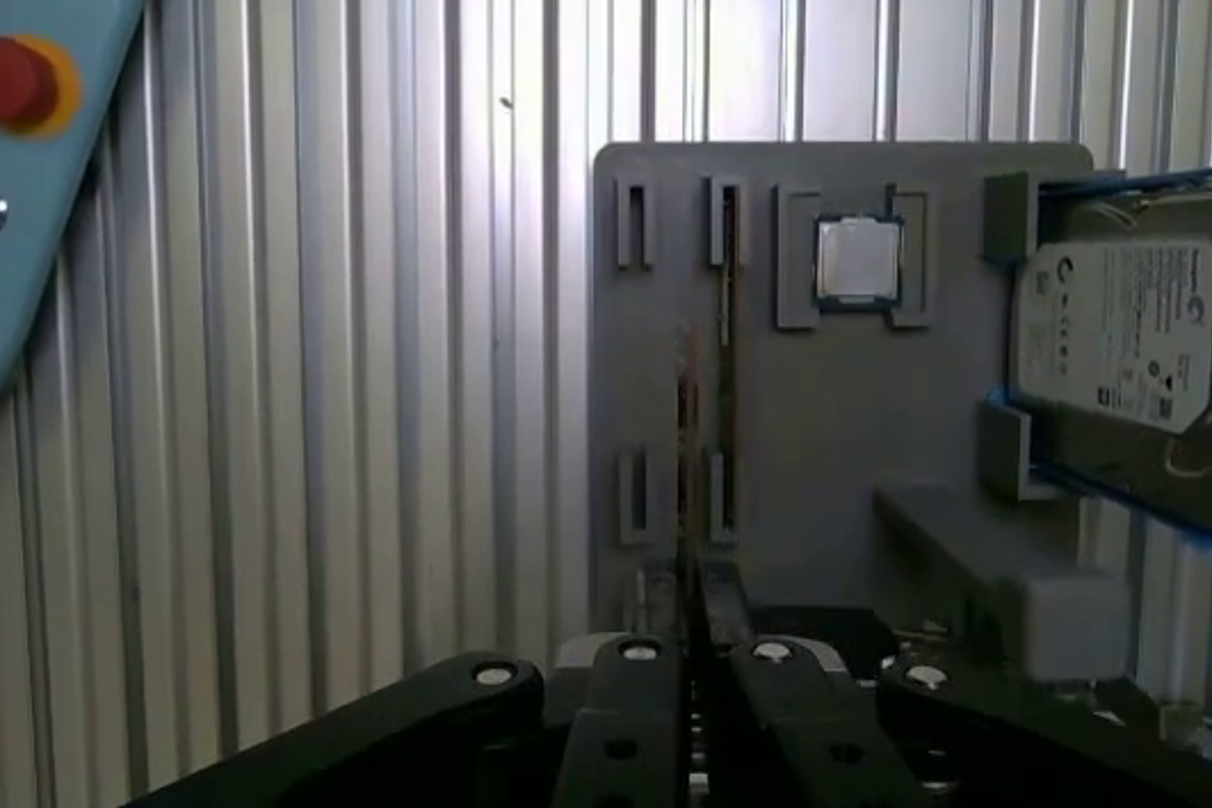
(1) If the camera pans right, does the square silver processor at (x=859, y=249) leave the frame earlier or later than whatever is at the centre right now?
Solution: Later.
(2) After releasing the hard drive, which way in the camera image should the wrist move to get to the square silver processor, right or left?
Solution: Left.
